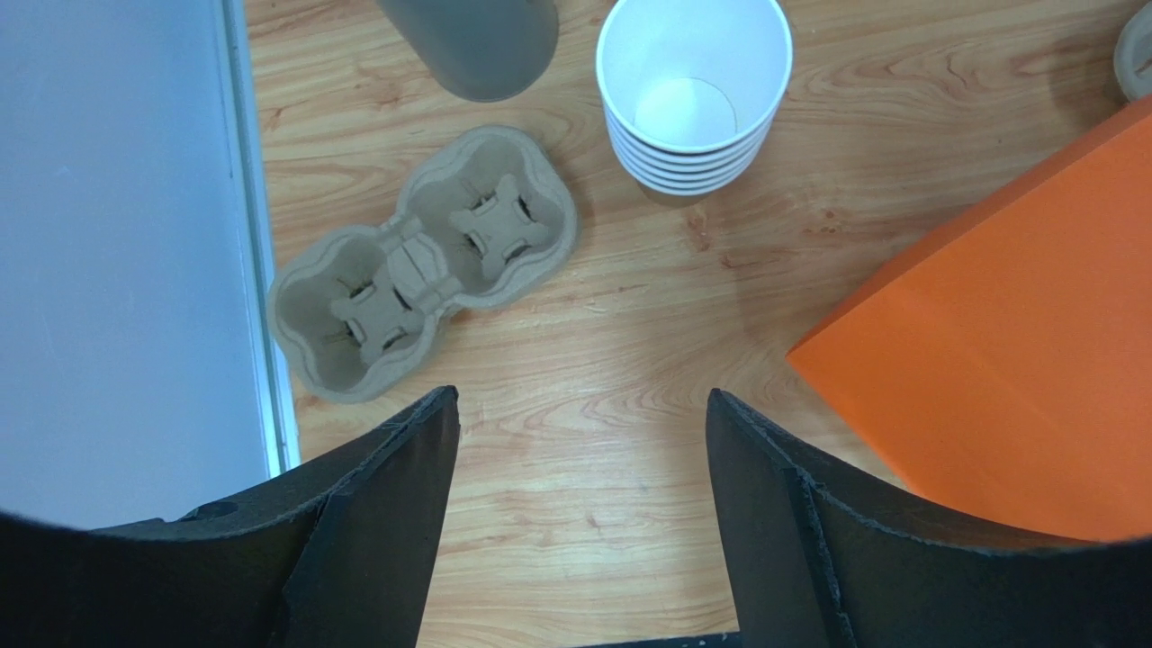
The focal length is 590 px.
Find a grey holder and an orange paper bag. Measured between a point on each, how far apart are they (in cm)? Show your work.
Grey holder: pixel (473, 241), depth ~ 41.4 cm
Orange paper bag: pixel (977, 361), depth ~ 25.8 cm
Offset in the image plane ~ 26.5 cm
Depth offset = 41.4 - 25.8 = 15.6 cm
Distance = sqrt(offset in the image plane**2 + depth offset**2) = sqrt(26.5**2 + 15.6**2) = 30.8 cm
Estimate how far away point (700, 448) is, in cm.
41.4
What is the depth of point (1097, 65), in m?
0.390
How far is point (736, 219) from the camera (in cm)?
41.5
